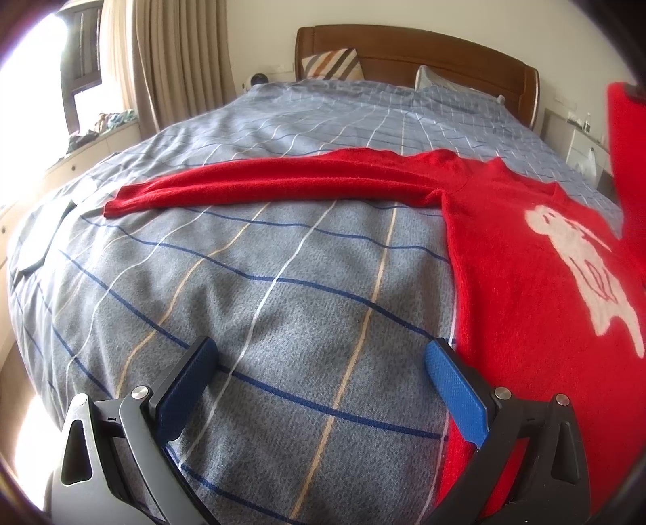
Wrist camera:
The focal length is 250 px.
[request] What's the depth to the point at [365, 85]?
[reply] 103.9 cm.
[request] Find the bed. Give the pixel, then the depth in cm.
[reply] [283, 263], 13.3 cm
